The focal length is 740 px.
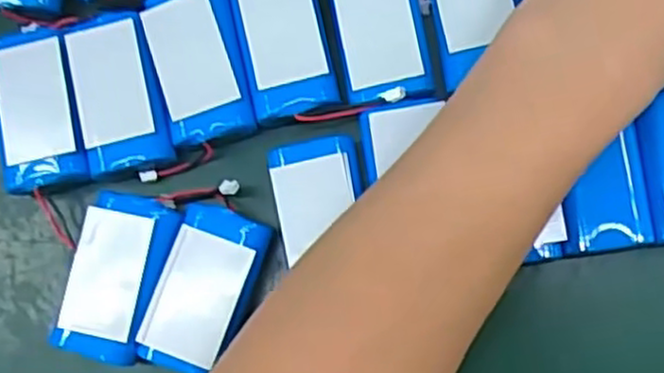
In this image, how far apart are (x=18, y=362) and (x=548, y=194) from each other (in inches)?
9.28

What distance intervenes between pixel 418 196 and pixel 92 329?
0.490 ft

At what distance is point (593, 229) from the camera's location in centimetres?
28.9

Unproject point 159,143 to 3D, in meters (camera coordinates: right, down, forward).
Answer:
(-0.073, -0.018, 0.321)

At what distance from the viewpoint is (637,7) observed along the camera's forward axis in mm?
243

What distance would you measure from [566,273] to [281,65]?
5.74 inches

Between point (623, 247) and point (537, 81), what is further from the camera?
point (623, 247)

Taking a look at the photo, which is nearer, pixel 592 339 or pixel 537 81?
pixel 537 81

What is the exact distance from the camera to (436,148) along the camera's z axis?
0.250 meters

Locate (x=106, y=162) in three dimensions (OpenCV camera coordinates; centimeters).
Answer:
(-9.4, -1.0, 32.1)

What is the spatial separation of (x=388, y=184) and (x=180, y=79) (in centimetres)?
11.1

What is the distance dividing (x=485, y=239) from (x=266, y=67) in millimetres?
129

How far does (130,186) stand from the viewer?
325 millimetres

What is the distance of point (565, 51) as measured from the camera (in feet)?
0.782

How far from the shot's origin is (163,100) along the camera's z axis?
1.045ft

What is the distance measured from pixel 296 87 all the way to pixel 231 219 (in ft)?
0.200

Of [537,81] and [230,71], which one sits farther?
[230,71]

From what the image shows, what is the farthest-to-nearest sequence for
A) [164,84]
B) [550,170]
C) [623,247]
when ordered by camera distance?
[164,84], [623,247], [550,170]

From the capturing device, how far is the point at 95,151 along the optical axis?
1.056ft

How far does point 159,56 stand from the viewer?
320 mm

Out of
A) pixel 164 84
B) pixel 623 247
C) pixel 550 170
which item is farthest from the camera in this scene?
pixel 164 84

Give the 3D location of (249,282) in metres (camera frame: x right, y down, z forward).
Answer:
(-0.033, 0.039, 0.302)

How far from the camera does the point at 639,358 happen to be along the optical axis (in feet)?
0.964
